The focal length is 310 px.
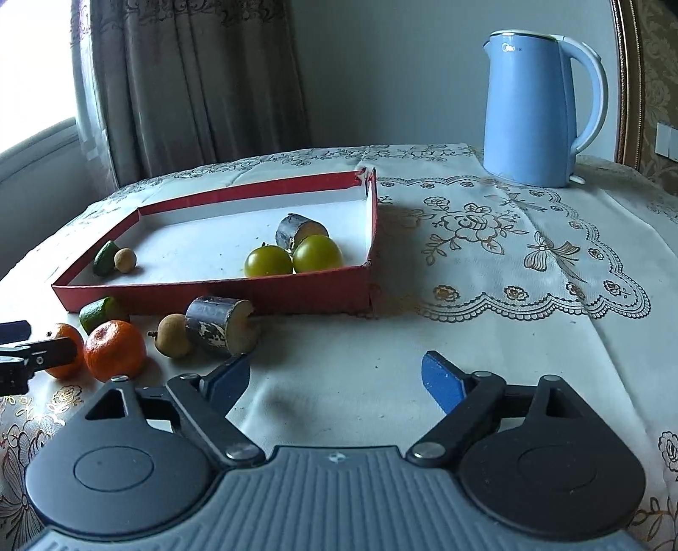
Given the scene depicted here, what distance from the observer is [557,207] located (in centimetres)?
30.2

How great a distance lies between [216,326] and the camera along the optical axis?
0.536 ft

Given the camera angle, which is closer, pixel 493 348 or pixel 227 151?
pixel 493 348

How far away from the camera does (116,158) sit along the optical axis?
0.701 metres

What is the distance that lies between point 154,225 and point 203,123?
705mm

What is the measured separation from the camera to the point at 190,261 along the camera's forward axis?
0.923 feet

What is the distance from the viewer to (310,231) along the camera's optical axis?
239mm

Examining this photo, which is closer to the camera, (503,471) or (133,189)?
(503,471)

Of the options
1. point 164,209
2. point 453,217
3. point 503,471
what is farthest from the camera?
point 164,209

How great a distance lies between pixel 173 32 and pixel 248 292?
40.80 inches

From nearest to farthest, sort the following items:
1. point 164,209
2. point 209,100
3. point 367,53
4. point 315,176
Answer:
point 315,176, point 164,209, point 209,100, point 367,53

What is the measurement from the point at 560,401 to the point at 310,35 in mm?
1418

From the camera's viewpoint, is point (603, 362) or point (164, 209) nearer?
point (603, 362)

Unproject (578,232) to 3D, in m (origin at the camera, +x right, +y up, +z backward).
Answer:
(0.243, 0.049, -0.247)

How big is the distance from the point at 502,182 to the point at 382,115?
2.809ft

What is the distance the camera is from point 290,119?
123.7cm

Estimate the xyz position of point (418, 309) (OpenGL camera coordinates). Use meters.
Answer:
(0.052, -0.017, -0.198)

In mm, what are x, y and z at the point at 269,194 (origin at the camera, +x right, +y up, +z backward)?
(-76, 100, -347)

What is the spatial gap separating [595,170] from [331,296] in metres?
0.589

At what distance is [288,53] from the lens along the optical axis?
107.7 cm

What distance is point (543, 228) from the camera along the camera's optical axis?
26.0 cm

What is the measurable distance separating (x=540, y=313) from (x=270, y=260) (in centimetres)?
18.4

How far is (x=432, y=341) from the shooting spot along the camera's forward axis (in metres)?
0.174
